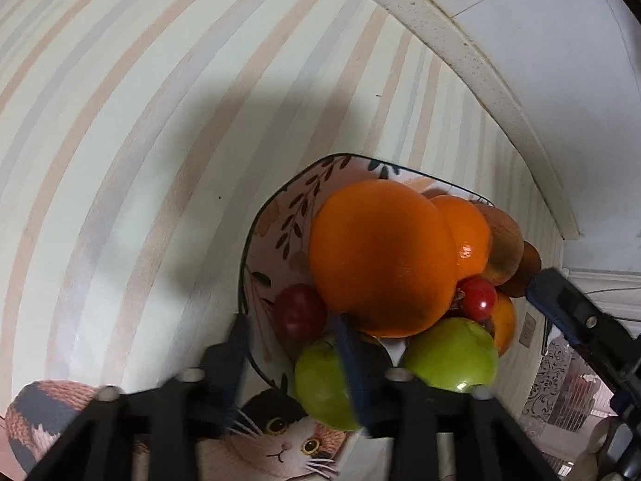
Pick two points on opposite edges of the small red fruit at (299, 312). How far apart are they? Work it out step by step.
Physical span ≈ 3.1 cm
Edge pixels: (299, 283), (299, 341)
Span in the image = 341 - 283 = 58 px
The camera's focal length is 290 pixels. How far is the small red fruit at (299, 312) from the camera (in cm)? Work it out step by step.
Distance from the camera = focal length × physical span / span in the image = 290 × 3.1 / 58 = 15.5 cm
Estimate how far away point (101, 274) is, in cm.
13.2
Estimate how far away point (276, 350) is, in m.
0.147
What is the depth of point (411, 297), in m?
0.108
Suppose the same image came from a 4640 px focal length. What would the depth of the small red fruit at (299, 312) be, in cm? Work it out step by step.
Distance from the camera = focal length × physical span / span in the image = 4640 × 3.1 / 58 = 248.0 cm
